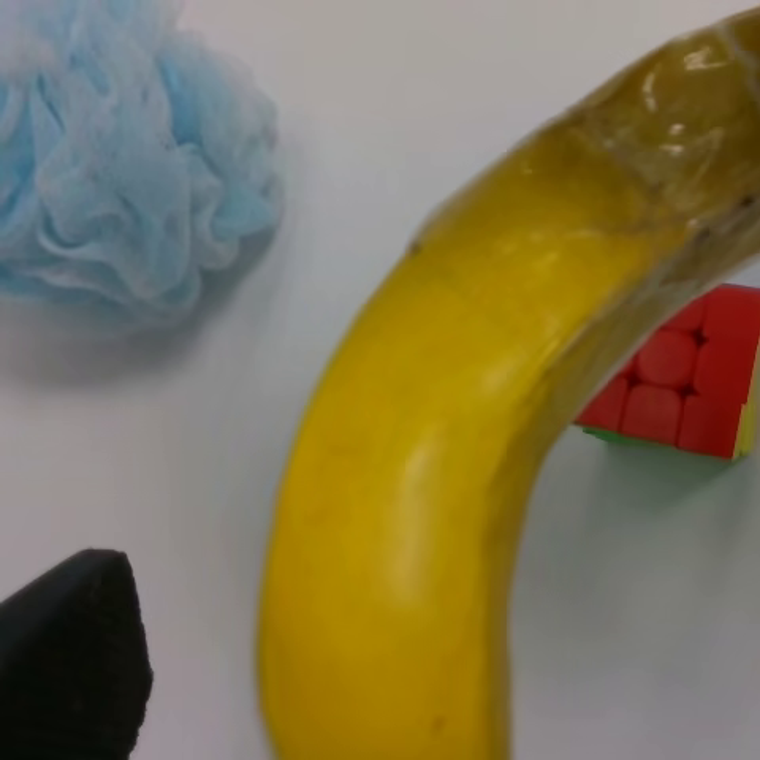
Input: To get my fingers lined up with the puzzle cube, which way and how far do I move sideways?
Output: Right: 5.4 cm.
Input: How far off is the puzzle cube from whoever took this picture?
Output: ~30.7 cm.
